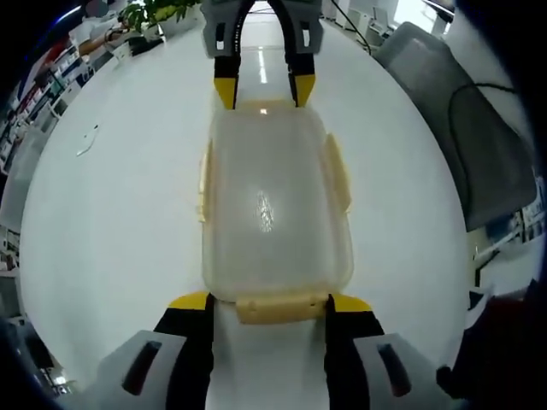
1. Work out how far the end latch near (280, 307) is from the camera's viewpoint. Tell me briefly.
It's 10.7 cm away.
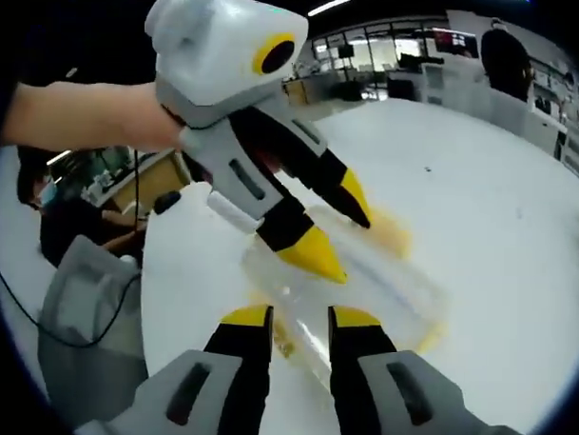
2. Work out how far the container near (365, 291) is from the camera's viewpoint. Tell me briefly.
It's 19.8 cm away.
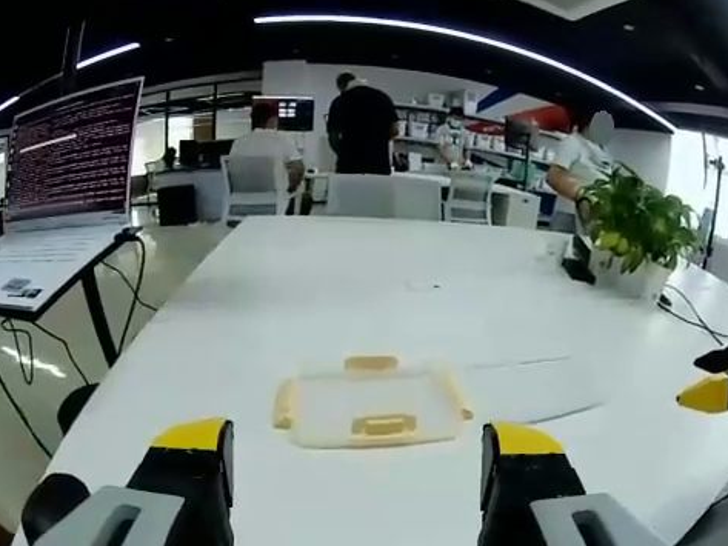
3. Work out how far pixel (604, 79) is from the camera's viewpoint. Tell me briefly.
It's 337.1 cm away.
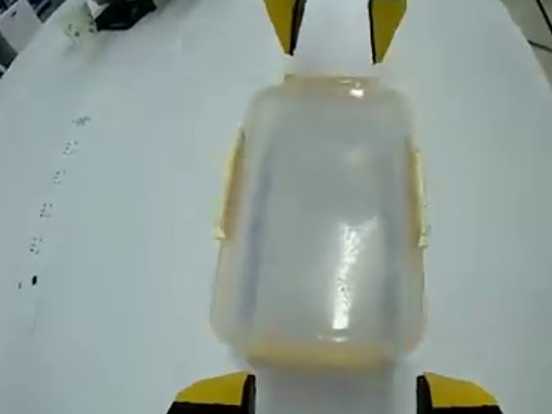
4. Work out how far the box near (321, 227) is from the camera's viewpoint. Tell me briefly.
It's 23.9 cm away.
